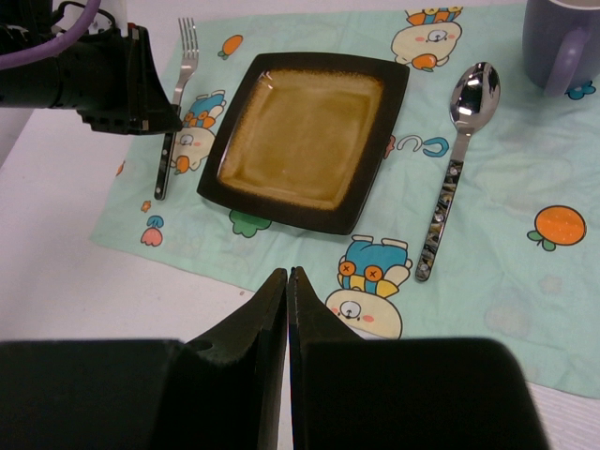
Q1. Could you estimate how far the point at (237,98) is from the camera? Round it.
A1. 44cm

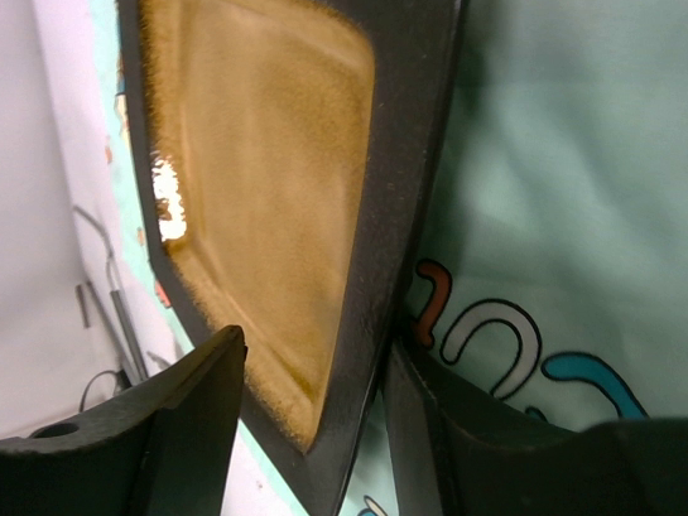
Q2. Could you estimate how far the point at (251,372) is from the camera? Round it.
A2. 22cm

